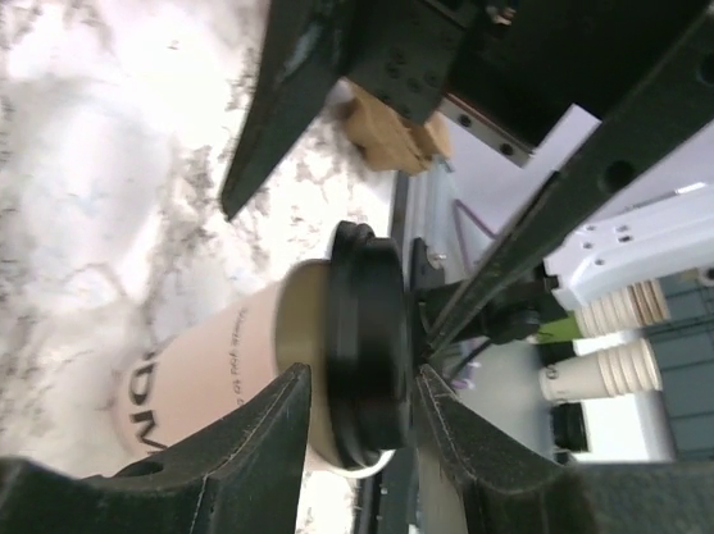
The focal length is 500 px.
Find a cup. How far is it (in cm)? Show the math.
Pixel: (618, 370)
Edges: (596, 353), (602, 397)
Size in pixels = √((602 - 596)² + (397 - 353)²) = 44 px
True size ≈ 7.5 cm
Distance = focal length × true size / size in pixels = 500 × 7.5 / 44 = 85.2 cm
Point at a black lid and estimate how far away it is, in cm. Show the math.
Pixel: (368, 329)
Edges: (326, 345), (408, 345)
Size in pixels = 408 - 326 = 82 px
True size ≈ 2.7 cm
Distance = focal length × true size / size in pixels = 500 × 2.7 / 82 = 16.5 cm
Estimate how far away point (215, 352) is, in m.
0.190
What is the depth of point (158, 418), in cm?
20.7
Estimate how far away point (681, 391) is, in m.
2.220
